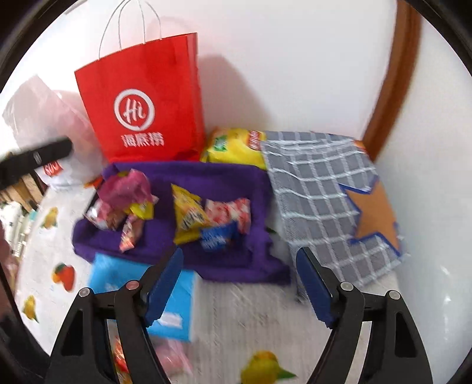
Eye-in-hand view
I need the width of the small blue packet at <215, 237>. Reply in plain English.
3.2 cm
Work out whether the grey checked fabric box at <309, 165> or the red bag at <141, 96> is the more distant one. Reply in plain English.
The farther one is the grey checked fabric box.
Estimate the distance between the camera and the purple towel at <264, 267>. Reply in plain English.
Roughly 22.5 cm.
how far between the grey checked fabric box at <309, 165> and the yellow bag at <236, 146>
Reply in plain English.
I get 15.5 cm.
Which has the larger depth value, the small blue packet at <215, 237> or the yellow bag at <236, 146>? Reply in plain English.
The more distant is the yellow bag.
